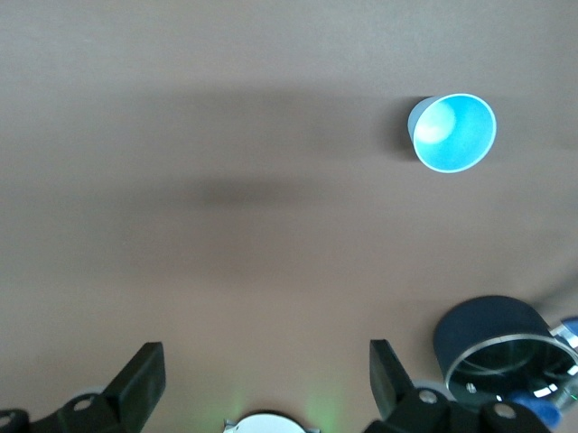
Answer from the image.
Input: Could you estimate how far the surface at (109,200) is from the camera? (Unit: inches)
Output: It's 19.8 inches away.
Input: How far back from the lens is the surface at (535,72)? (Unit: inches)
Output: Somewhere near 14.9 inches.
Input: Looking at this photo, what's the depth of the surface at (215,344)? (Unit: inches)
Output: The camera is 23.3 inches from the surface at (215,344).
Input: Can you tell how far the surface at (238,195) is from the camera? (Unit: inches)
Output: Looks like 18.8 inches.
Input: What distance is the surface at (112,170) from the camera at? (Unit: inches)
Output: Its depth is about 19.0 inches.
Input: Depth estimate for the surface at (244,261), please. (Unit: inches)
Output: 20.4 inches, roughly.
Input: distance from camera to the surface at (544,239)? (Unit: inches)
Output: I'd say 17.9 inches.
